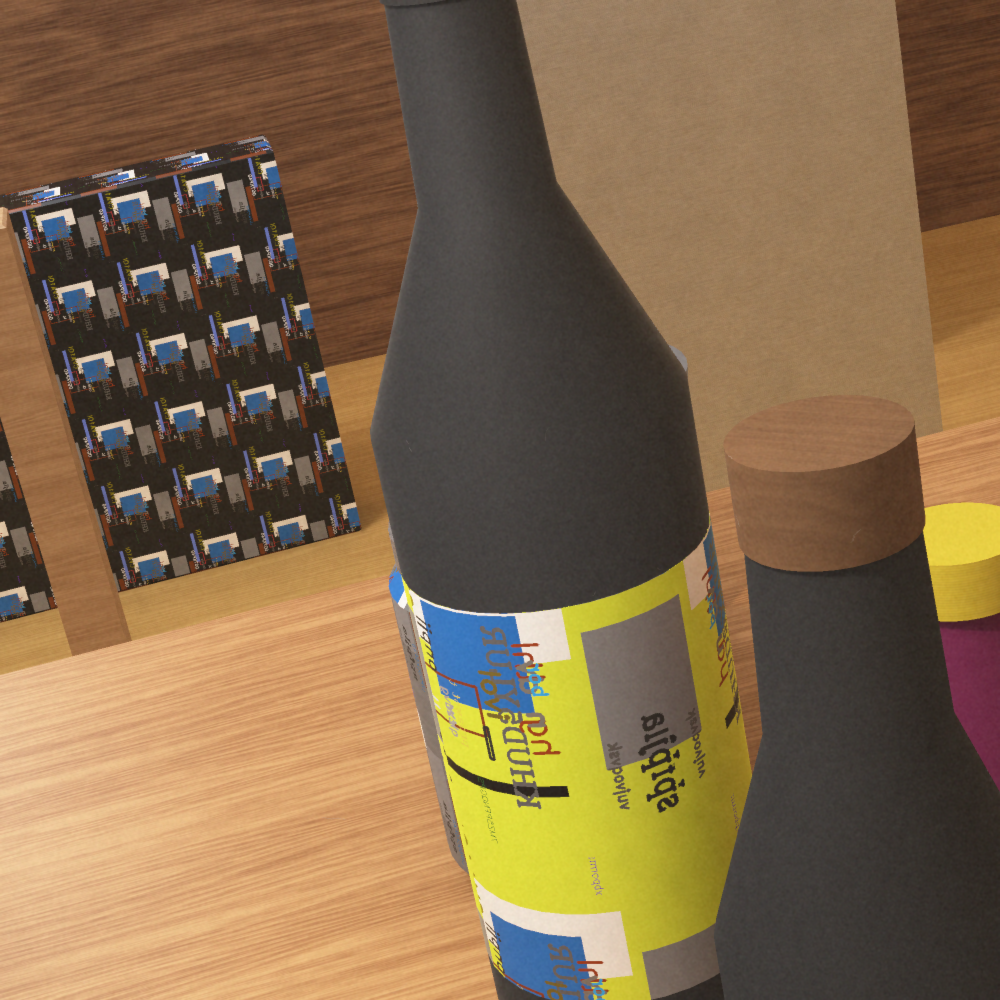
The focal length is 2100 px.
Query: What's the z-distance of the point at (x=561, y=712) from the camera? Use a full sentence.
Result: Relative to the camera, the point at (x=561, y=712) sits at a depth of 48.5 cm.
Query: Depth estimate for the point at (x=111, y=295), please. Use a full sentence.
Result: Relative to the camera, the point at (x=111, y=295) sits at a depth of 303.4 cm.
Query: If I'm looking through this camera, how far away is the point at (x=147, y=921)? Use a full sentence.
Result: Relative to the camera, the point at (x=147, y=921) sits at a depth of 66.6 cm.
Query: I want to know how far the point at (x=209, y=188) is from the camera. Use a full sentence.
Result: The picture puts the point at (x=209, y=188) at a depth of 300.7 cm.
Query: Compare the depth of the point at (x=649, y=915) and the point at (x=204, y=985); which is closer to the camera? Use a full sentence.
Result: The point at (x=649, y=915) and the point at (x=204, y=985) differ in depth, and the closer of them is the point at (x=649, y=915).
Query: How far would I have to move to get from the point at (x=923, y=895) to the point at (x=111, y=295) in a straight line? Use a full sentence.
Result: Measured point to point, the point at (x=923, y=895) and the point at (x=111, y=295) are 279.0 cm apart.
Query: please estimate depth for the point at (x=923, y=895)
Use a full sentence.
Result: The z-distance from the camera to the point at (x=923, y=895) is 33.9 cm.
